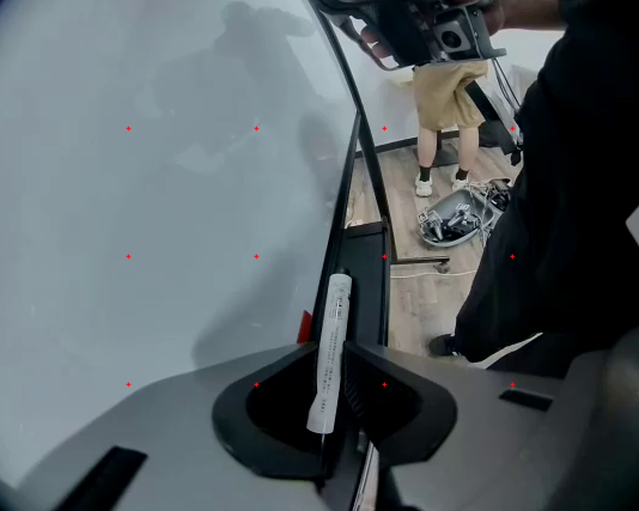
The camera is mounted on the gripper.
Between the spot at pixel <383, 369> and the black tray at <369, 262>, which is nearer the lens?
Of the spot at pixel <383, 369> and the black tray at <369, 262>, the one nearer the lens is the spot at pixel <383, 369>.
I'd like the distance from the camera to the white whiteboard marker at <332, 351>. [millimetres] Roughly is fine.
Seen from the camera, the white whiteboard marker at <332, 351> lies at a depth of 106 mm.
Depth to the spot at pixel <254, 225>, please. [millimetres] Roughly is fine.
The range from the camera to the spot at pixel <254, 225> is 90 mm.
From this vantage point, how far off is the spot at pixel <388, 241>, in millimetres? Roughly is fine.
The distance between the lens and the spot at pixel <388, 241> is 141 mm.
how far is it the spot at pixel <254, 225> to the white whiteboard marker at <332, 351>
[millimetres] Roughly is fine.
The 3D distance between the spot at pixel <254, 225> and the white whiteboard marker at <332, 351> comes to 88 mm.
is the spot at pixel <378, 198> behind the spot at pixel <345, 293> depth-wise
Yes
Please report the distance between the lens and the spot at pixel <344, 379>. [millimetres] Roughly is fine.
As far as I can tell, the spot at pixel <344, 379> is 101 mm from the camera.
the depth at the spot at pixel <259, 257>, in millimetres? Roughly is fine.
The spot at pixel <259, 257> is at a depth of 91 mm.
